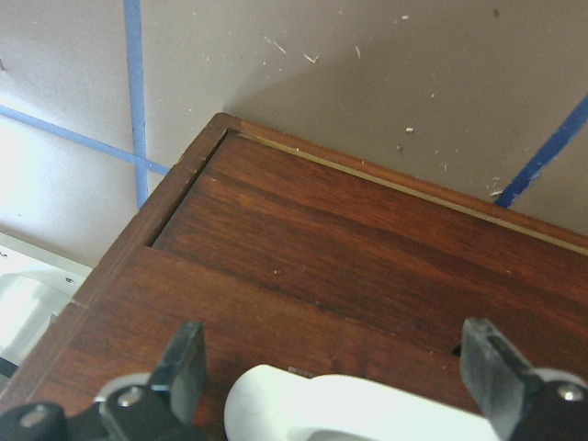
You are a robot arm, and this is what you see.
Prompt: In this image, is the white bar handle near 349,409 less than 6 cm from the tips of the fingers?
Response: yes

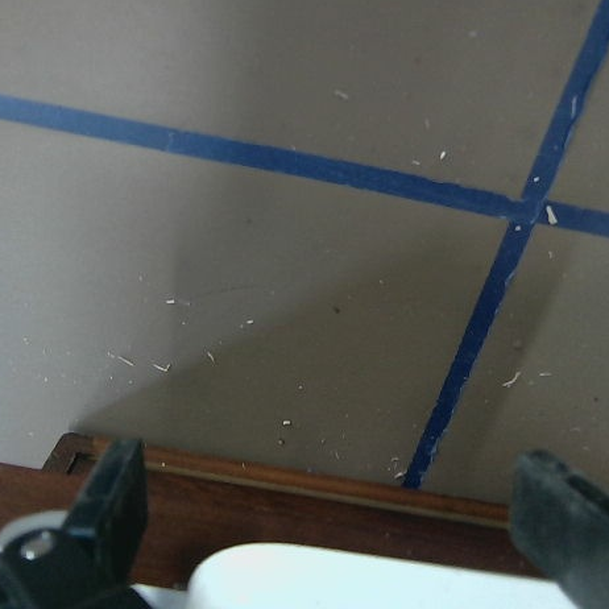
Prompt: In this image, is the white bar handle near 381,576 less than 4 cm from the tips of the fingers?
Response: no

